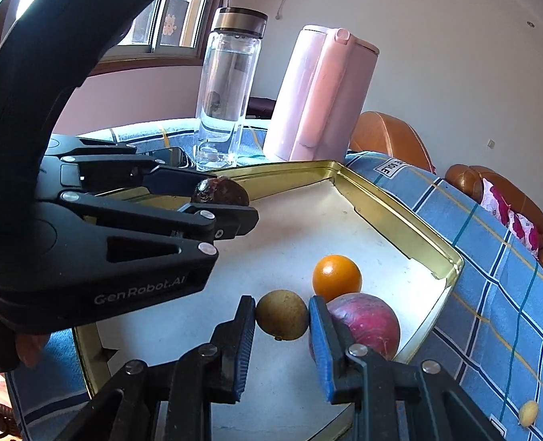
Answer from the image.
spatial distance the tan fruit located at column 281, row 315 to pixel column 290, row 84: 12.8 inches.
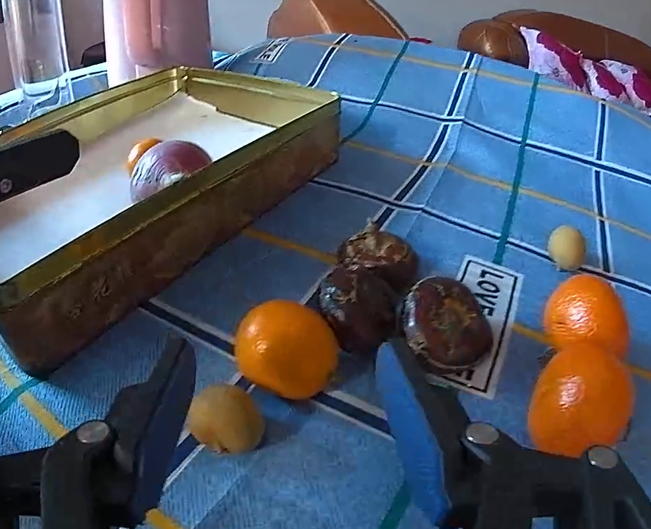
spatial distance the orange tangerine located at column 286, row 349 to the pale yellow fruit located at column 226, row 418: 1.3 inches.
